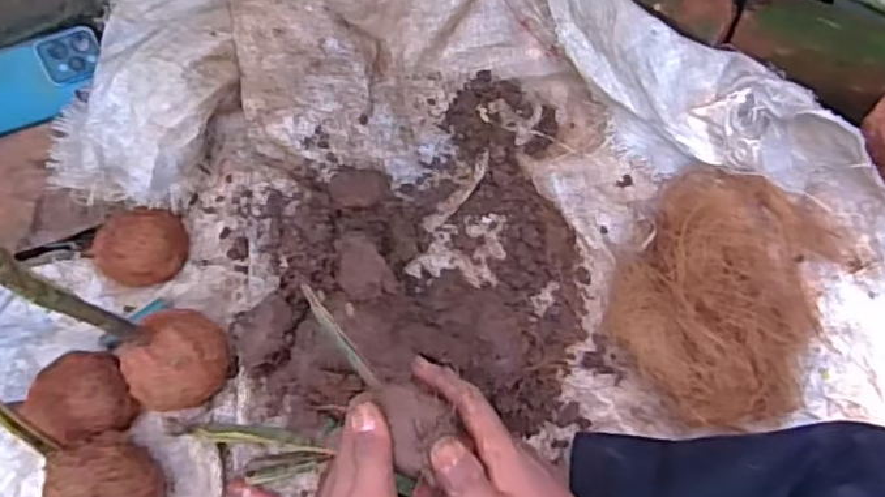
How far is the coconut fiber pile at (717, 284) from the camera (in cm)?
64.4
